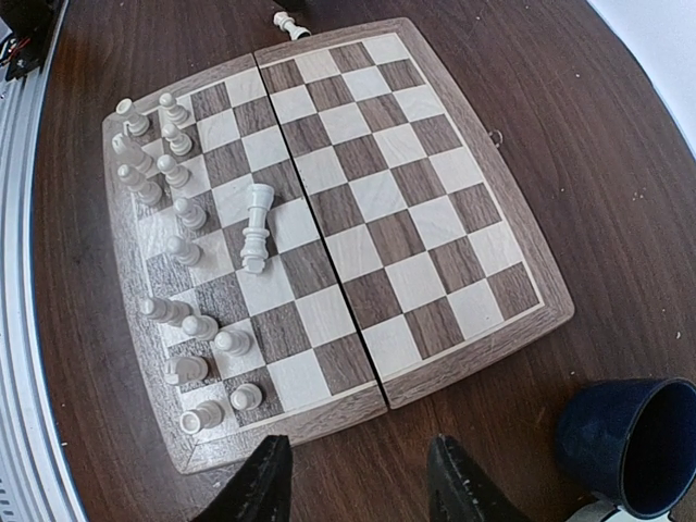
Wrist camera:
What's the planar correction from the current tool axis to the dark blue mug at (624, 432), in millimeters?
You'd move 145 mm right and 58 mm down.
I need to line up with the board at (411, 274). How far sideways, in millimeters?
Probably 33 mm right.
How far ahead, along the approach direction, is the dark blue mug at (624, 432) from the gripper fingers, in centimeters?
The dark blue mug at (624, 432): 3.5 cm.
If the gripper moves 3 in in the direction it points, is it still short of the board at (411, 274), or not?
yes
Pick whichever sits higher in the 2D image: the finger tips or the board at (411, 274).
The board at (411, 274) is higher in the 2D image.
